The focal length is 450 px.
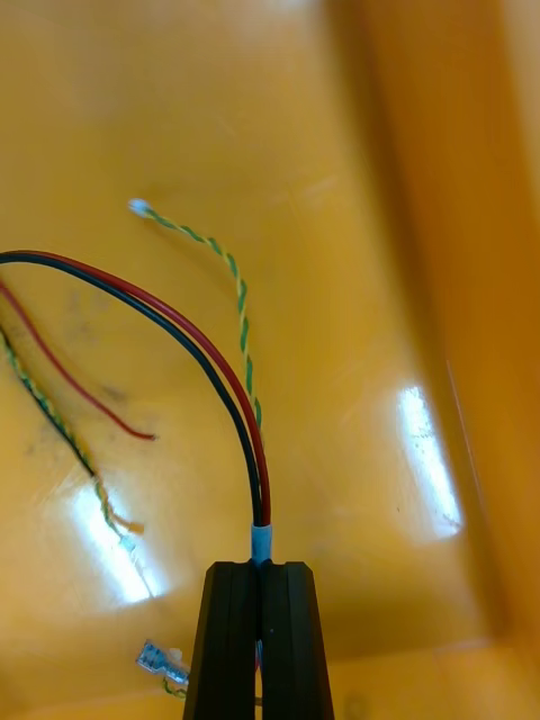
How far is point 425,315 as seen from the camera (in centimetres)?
13.5

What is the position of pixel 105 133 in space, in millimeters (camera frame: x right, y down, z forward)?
(-45, -66, 128)

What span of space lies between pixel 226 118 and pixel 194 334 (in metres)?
0.06

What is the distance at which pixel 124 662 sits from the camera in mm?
196

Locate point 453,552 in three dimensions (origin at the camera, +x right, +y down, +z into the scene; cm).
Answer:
(7.0, 7.0, 16.0)

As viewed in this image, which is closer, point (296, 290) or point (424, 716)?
point (296, 290)

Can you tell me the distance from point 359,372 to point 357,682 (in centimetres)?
12.8

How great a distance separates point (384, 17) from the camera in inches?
4.30

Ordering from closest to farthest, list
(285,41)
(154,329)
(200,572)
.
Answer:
(285,41)
(154,329)
(200,572)

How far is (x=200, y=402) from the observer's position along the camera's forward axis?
0.15m

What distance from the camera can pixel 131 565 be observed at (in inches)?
7.00

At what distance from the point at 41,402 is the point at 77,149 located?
0.282 ft

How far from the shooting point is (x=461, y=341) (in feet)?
0.43

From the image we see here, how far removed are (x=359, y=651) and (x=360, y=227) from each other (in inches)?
6.55

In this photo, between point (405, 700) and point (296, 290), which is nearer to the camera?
point (296, 290)

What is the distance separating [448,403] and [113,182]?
0.12 meters

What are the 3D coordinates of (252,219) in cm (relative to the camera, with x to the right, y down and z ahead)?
(-0.2, -4.1, 13.2)

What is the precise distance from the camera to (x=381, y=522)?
0.522ft

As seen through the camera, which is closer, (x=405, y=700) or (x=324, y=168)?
(x=324, y=168)

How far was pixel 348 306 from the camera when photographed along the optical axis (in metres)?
0.14

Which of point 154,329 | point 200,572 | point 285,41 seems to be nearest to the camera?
point 285,41

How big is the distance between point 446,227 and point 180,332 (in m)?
0.08

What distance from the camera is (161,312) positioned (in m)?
0.14
